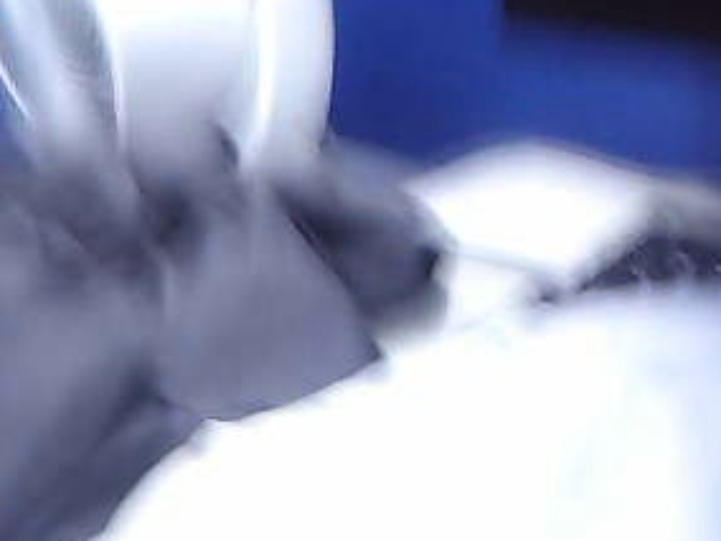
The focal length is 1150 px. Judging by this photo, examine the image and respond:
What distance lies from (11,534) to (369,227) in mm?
248

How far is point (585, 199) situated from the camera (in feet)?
2.348

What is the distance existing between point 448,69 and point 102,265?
0.366 metres

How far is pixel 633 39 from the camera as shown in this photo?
21.75 inches

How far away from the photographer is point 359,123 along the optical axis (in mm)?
901

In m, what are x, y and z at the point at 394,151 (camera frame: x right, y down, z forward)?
(0.026, -0.091, 0.887)

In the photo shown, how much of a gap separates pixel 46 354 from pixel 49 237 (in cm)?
7.6

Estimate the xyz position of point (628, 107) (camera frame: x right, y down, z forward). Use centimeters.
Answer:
(15.8, -9.8, 71.8)

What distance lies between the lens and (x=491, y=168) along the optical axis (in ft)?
2.531

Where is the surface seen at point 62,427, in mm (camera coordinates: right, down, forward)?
(-119, 63, 455)

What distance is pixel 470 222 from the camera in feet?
2.312

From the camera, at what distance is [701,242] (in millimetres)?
611

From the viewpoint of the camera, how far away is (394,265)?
0.606m

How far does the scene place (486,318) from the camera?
60.5 centimetres

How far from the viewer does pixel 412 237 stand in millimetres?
612
